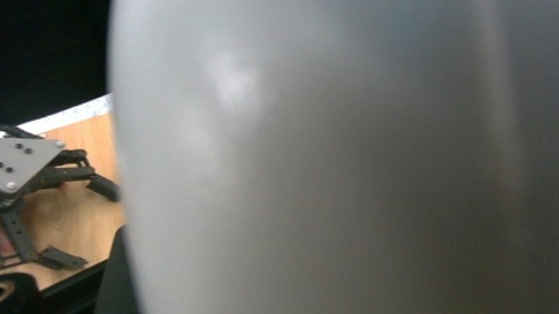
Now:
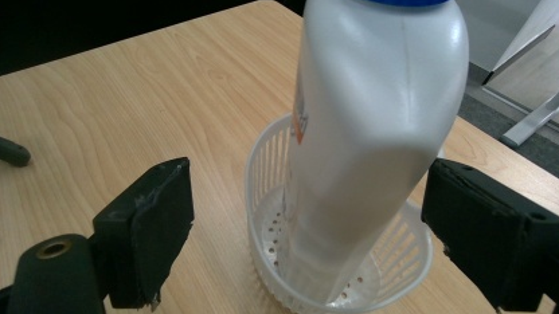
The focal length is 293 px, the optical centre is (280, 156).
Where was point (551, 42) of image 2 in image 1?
out of view
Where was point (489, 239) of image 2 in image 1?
on the gripper
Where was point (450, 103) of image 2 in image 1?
moved
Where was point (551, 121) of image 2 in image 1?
out of view
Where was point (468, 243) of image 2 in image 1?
on the gripper
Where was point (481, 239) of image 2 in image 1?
on the gripper
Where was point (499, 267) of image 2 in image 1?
on the gripper
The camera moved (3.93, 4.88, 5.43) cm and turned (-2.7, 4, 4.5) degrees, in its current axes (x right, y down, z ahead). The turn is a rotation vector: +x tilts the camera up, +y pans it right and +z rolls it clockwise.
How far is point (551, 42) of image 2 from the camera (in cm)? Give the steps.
Match in image 1: out of view, so can't triangulate
Estimated depth ≈ 159.5 cm
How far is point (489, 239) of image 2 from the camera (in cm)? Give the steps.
Match in image 1: it moves with the camera, so can't triangulate
Estimated depth ≈ 6.8 cm
